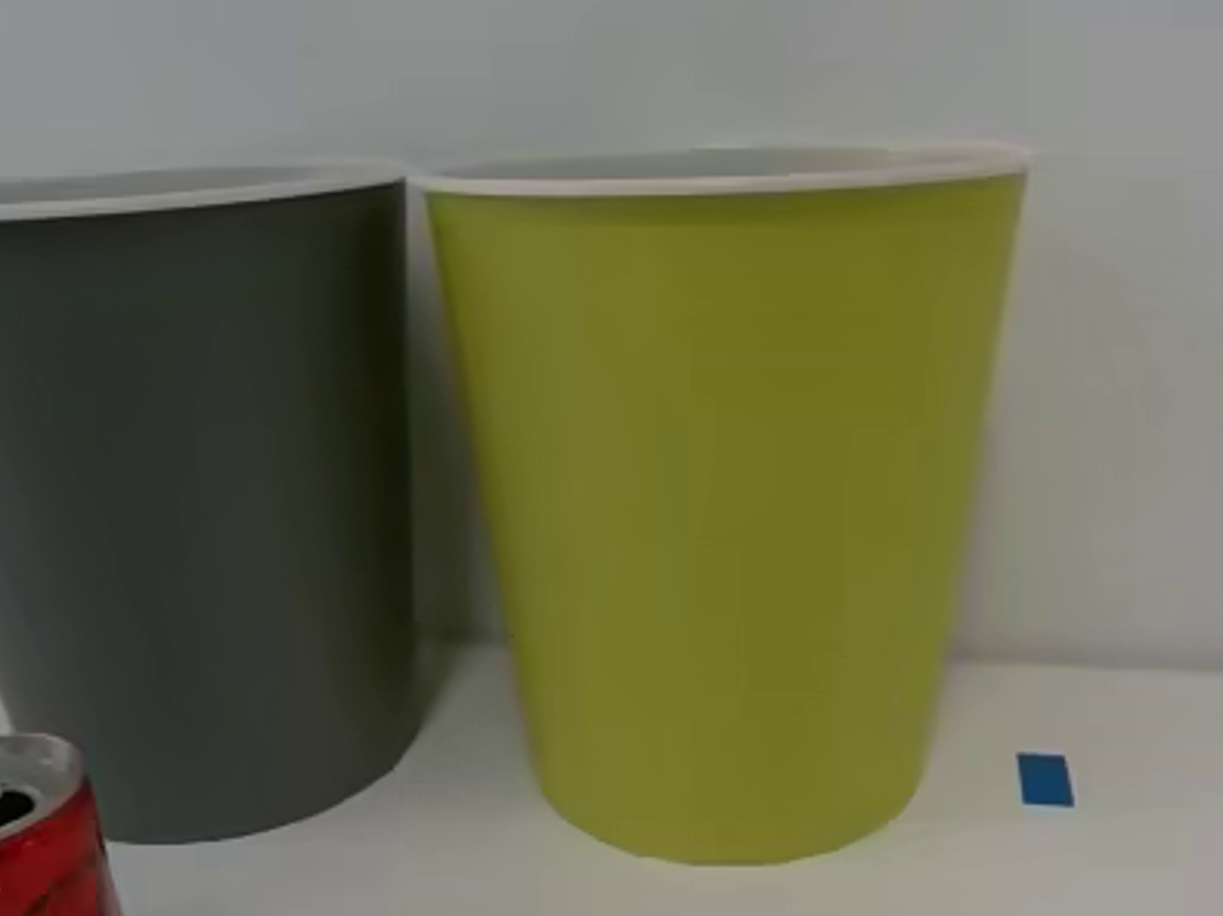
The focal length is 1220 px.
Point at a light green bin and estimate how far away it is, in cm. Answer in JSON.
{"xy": [726, 475], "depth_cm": 36.1}
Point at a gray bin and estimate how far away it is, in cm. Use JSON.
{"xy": [174, 487], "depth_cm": 39.3}
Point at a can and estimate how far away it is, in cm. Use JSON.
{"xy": [4, 880], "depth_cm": 28.0}
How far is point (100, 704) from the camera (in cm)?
42.9
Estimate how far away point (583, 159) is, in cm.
50.0
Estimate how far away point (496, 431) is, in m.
0.39
